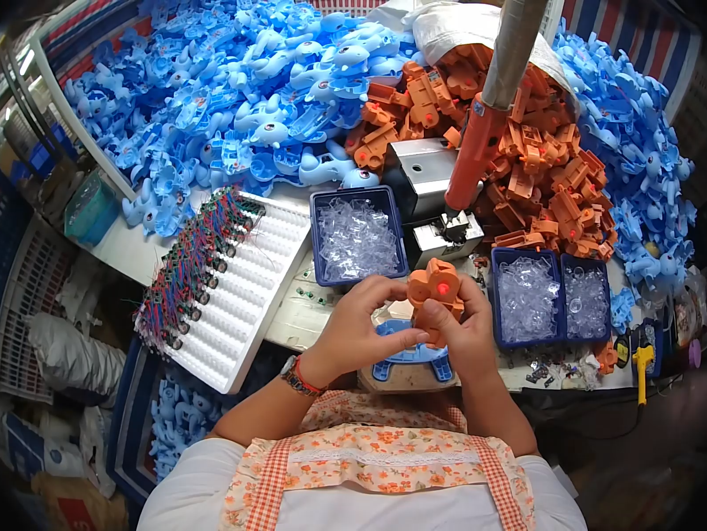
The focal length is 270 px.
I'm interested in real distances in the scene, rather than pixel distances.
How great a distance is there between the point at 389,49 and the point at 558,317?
585mm

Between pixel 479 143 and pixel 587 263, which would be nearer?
pixel 479 143

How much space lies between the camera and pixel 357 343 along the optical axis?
0.860 feet

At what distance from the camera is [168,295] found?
393 millimetres

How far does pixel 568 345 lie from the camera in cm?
39.4

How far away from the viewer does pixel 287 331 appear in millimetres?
432

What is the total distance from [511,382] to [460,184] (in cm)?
34.3

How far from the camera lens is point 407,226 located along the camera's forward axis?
0.421 metres

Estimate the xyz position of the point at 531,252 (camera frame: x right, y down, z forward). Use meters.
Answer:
(0.316, -0.021, 0.408)

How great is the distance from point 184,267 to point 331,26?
1.945 feet

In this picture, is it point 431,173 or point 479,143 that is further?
point 431,173

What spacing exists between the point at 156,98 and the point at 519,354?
1.205 m

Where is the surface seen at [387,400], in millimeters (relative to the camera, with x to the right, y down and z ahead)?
(56, 221, 404)

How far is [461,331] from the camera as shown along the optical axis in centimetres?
24.1

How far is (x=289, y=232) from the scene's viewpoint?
48.8 centimetres

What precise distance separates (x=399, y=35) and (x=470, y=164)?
53.4 cm

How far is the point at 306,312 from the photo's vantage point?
0.445 meters

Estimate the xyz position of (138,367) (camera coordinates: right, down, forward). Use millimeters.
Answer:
(-762, 370, 688)

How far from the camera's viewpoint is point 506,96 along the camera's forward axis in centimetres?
16.7

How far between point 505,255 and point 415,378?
0.255 meters
